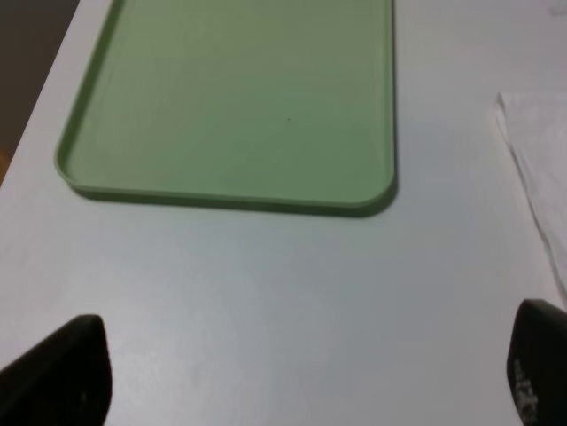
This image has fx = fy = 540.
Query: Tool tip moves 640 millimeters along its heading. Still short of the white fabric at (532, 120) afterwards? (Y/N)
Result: N.
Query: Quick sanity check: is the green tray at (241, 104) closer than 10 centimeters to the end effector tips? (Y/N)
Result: N.
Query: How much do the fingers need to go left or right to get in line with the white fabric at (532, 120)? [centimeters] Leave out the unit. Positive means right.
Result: 17.7
